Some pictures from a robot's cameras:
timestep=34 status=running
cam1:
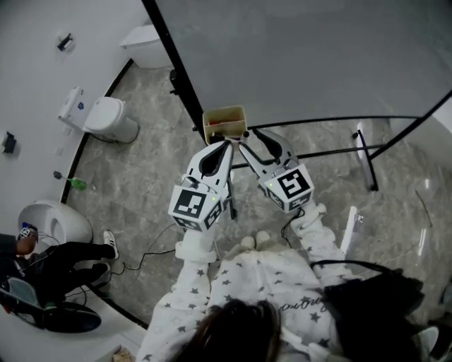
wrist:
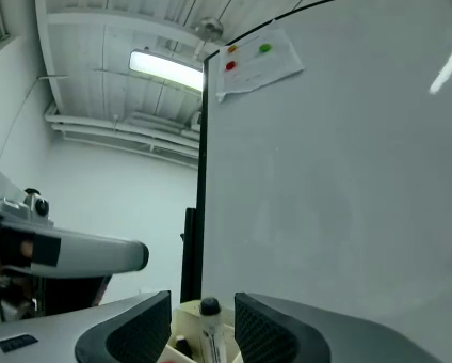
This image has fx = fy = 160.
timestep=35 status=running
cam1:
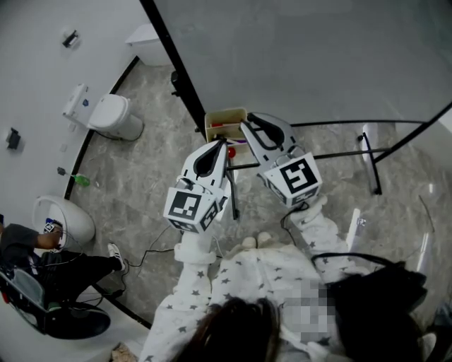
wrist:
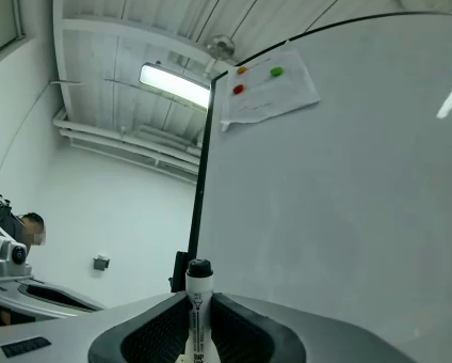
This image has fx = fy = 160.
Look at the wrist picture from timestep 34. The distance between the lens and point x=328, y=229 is 17.4 centimeters.
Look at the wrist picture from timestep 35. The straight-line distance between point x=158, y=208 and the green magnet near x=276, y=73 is 226.9 centimeters.
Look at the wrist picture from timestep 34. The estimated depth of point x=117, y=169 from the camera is 207.3 centimeters.
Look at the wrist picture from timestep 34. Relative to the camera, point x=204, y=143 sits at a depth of 35.5 centimeters.
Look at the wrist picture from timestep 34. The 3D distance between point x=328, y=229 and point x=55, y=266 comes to 25.2 centimeters.
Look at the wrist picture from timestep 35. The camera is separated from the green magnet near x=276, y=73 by 35.3 centimeters.
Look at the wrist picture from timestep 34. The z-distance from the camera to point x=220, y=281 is 21.6 centimeters.
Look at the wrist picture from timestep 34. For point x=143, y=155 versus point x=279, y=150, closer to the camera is point x=279, y=150.
